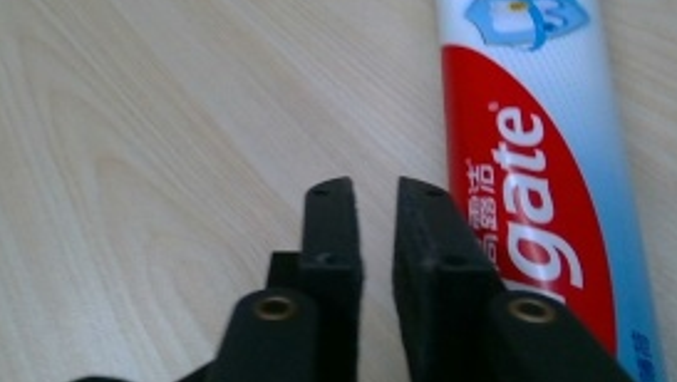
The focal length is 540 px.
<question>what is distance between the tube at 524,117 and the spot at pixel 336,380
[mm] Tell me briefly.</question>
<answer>Close to 79mm.</answer>
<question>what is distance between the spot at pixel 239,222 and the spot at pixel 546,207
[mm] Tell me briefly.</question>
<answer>Close to 84mm.</answer>
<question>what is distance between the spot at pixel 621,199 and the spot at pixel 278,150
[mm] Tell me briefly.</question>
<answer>Close to 94mm.</answer>
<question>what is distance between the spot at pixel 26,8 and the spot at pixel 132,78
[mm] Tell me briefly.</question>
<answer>Close to 76mm.</answer>
